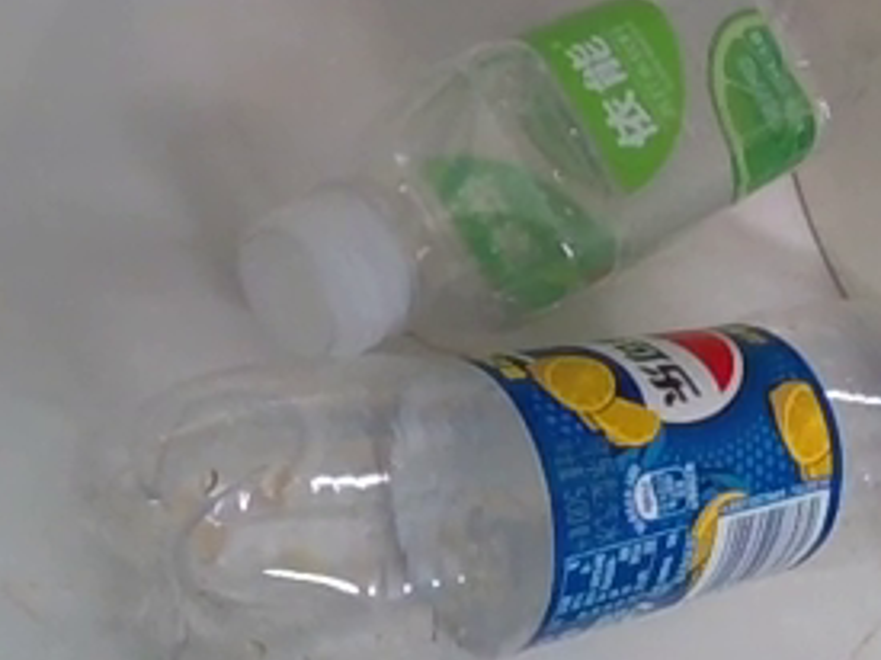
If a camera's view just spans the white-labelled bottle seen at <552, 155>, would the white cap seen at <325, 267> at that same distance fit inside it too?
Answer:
yes
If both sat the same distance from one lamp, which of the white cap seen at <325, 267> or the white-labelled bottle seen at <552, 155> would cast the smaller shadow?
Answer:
the white cap
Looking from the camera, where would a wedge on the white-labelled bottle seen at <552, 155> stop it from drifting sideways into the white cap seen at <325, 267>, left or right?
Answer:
left
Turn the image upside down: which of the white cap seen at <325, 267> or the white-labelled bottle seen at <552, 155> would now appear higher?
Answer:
the white cap
